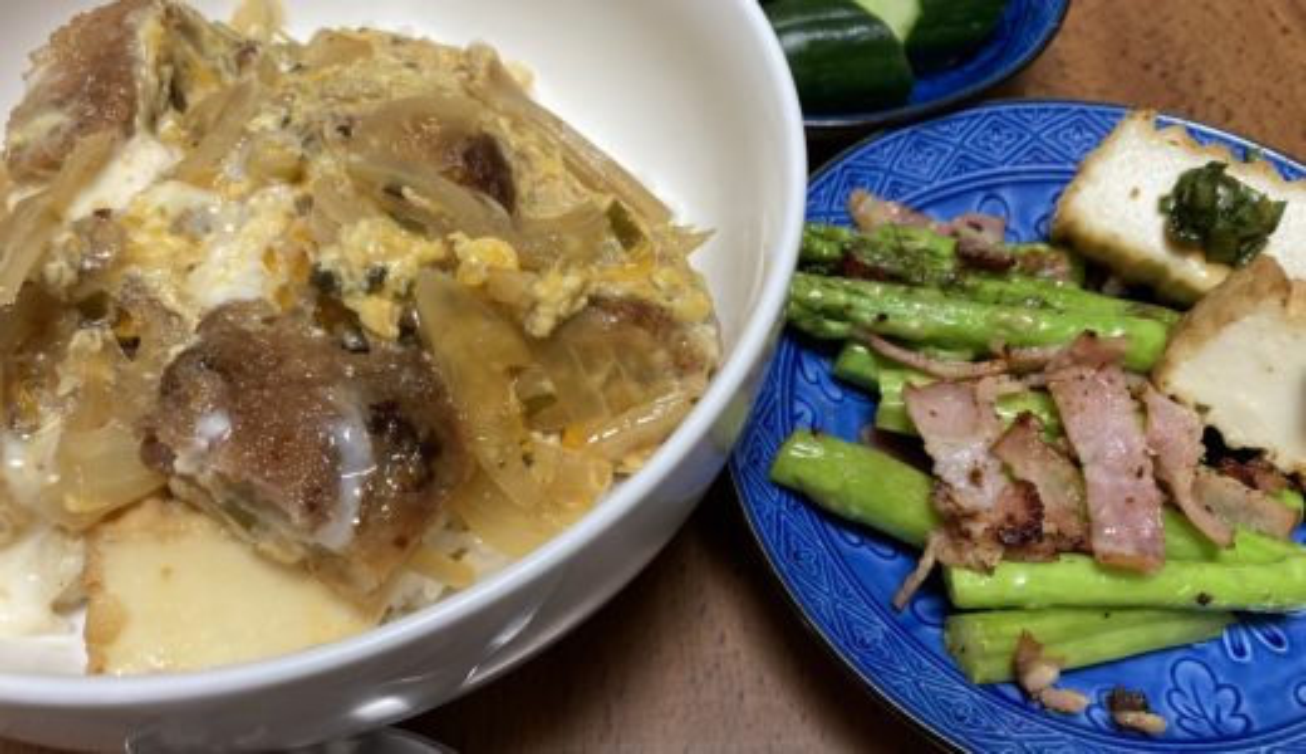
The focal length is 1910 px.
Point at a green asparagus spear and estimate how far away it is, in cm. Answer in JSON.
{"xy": [917, 516], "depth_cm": 39.3}
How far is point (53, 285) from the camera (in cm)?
31.4
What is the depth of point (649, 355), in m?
0.314
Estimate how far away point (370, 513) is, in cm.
28.5
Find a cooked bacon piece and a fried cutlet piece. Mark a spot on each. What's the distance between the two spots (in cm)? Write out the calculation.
Cooked bacon piece: pixel (1108, 453), depth ≈ 39.5 cm
Fried cutlet piece: pixel (310, 443), depth ≈ 28.8 cm
Difference in the image plane ≈ 14.6 cm
Depth difference = 39.5 - 28.8 = 10.7 cm
Distance = sqrt(difference in the image plane^2 + depth difference^2) = sqrt(14.6^2 + 10.7^2) = 18.1 cm
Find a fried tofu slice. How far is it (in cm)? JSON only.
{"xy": [197, 596], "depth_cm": 29.4}
